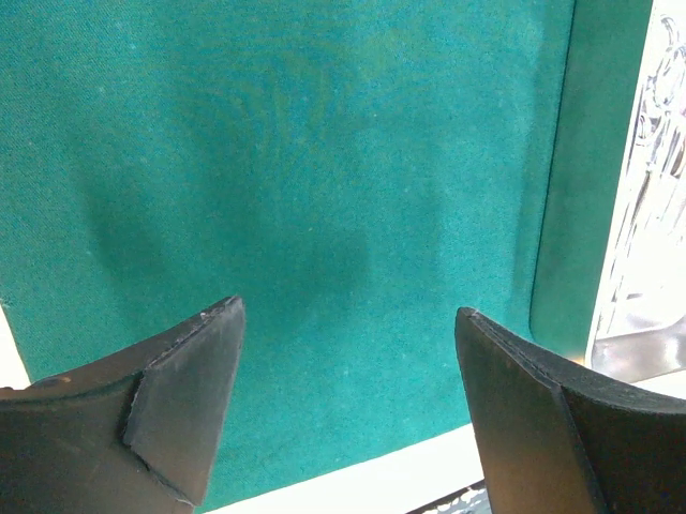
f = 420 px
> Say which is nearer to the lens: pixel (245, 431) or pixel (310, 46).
pixel (310, 46)
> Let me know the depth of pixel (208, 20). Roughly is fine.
14 centimetres
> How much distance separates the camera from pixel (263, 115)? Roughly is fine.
16 centimetres
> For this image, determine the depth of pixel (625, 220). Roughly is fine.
24 centimetres
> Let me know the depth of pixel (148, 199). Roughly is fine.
15 centimetres
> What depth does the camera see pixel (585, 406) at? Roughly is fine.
7 centimetres
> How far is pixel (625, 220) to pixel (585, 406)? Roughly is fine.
22 centimetres
